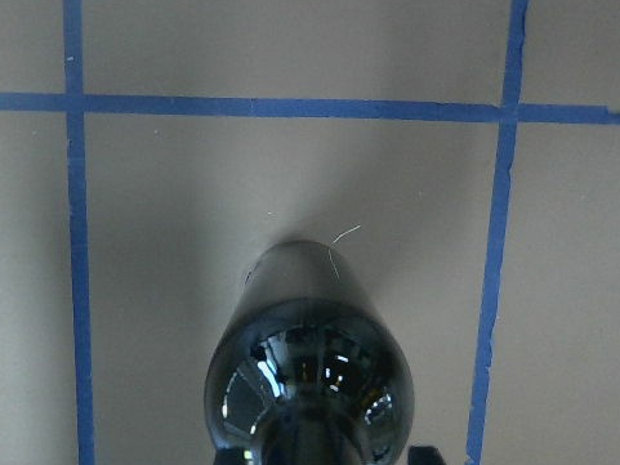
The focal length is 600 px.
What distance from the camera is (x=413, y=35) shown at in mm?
330

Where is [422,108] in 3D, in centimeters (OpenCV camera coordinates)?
(6.2, -6.8, 33.6)

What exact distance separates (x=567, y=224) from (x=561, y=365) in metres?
0.085

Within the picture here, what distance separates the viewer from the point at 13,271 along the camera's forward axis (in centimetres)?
34.3

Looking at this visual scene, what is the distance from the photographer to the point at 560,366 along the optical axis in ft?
1.187

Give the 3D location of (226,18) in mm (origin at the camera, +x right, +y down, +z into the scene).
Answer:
(-45, -116, 326)

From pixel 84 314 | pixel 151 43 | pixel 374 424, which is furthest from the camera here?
pixel 84 314

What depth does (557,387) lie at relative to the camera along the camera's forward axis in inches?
14.32

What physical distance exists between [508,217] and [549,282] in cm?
4.7

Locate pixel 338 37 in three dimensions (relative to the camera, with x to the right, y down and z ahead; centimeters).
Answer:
(1.5, -10.6, 32.9)

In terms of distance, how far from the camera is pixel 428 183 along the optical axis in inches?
13.49

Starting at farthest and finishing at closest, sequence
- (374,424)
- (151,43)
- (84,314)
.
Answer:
(84,314) → (151,43) → (374,424)

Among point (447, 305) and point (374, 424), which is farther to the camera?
point (447, 305)

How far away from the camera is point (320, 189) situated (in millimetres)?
341

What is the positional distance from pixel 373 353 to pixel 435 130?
0.592ft

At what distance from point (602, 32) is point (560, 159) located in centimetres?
7.0

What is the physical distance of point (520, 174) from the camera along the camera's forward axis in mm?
343

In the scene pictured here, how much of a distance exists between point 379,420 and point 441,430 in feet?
0.654

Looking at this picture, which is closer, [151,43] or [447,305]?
[151,43]

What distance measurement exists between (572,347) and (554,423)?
0.050 metres

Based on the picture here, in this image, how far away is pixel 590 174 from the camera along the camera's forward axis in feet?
1.130

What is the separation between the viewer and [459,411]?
364 millimetres
